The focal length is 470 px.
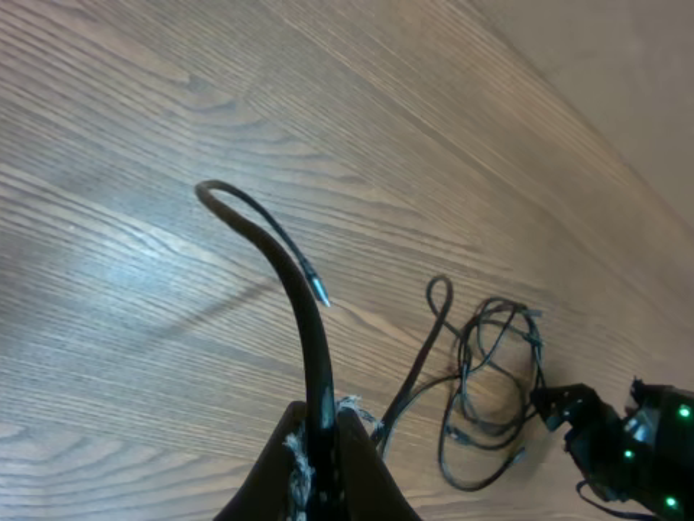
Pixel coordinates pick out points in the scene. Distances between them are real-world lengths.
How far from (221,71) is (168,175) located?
3.89 inches

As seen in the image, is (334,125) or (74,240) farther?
(334,125)

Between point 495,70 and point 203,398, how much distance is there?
0.496 m

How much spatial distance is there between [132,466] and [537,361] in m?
0.512

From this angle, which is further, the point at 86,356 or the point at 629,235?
the point at 629,235

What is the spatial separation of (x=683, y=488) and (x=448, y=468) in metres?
0.224

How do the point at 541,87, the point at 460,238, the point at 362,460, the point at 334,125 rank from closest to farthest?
the point at 362,460 < the point at 334,125 < the point at 460,238 < the point at 541,87

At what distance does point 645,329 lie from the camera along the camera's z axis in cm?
82.0

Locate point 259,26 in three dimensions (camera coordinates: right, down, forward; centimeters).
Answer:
(-7.5, -20.0, 39.9)

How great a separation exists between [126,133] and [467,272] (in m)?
0.390

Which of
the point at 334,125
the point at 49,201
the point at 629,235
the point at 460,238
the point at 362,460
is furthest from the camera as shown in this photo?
the point at 629,235

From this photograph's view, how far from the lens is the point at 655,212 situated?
0.826 m

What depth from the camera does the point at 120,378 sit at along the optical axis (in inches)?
13.61

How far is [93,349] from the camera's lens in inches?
13.17

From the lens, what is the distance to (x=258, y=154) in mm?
403

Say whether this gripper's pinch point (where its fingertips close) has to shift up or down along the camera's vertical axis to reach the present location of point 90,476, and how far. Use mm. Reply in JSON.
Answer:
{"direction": "down", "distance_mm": 126}

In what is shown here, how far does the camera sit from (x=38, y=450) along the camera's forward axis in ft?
1.040

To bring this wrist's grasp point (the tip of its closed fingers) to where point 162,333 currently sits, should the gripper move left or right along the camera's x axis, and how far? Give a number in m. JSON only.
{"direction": "left", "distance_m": 0.140}

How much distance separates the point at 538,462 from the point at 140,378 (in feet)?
1.806

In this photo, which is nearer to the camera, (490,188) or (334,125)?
(334,125)

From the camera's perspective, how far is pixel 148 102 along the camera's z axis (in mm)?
350

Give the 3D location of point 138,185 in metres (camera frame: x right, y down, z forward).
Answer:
(-0.158, -0.056, 0.348)

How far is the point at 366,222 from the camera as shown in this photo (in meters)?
0.471

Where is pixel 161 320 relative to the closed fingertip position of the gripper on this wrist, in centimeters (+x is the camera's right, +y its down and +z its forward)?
(-14.1, 1.3, 26.6)

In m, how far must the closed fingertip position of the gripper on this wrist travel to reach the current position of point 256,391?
0.333

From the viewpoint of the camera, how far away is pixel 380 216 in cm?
48.2

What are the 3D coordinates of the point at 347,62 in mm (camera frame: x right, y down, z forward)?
(0, -190, 452)
